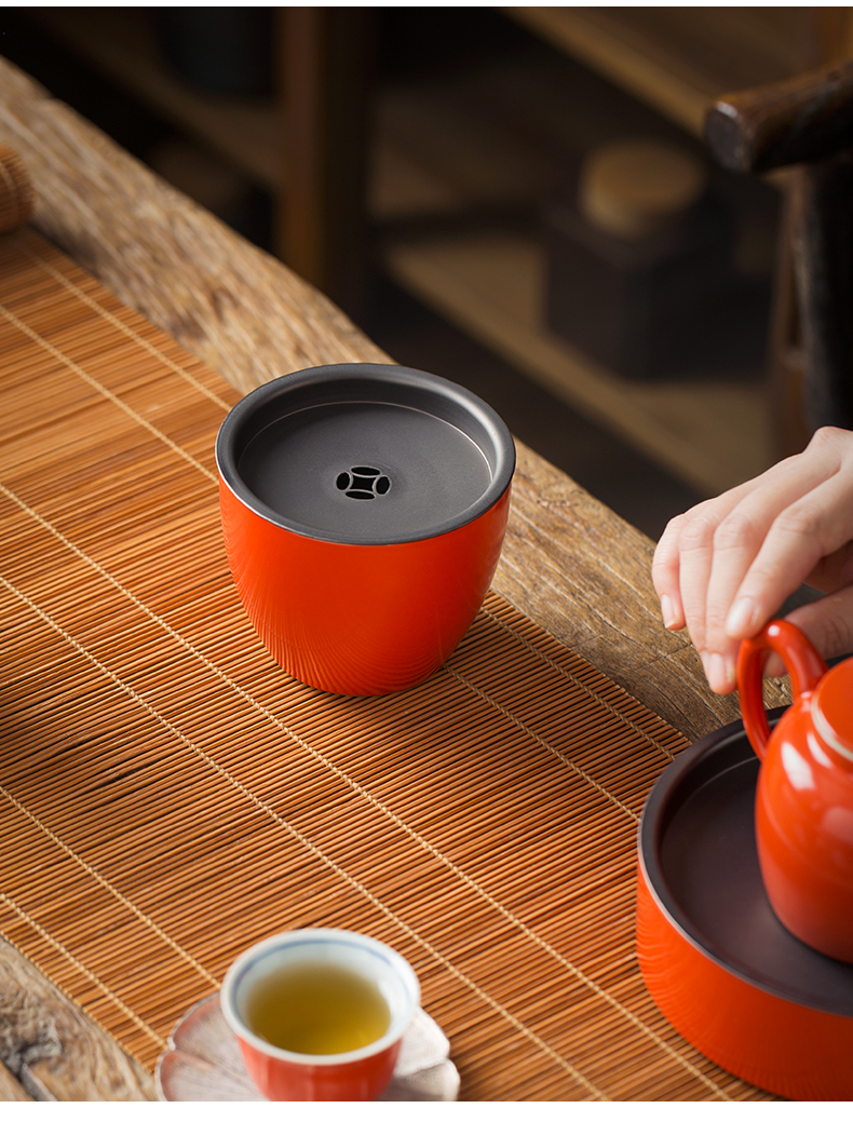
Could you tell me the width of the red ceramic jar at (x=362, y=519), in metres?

I'd say 0.139 m.

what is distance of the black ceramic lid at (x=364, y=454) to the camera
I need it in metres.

Roughly 0.875 m.

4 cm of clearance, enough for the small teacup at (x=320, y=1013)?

No.

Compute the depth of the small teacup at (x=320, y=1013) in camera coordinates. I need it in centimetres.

72.8 cm or so.

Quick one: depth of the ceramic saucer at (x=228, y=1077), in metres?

The camera is 0.740 m from the ceramic saucer at (x=228, y=1077).

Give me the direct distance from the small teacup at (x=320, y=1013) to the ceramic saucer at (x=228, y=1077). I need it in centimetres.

They're about 4.5 cm apart.

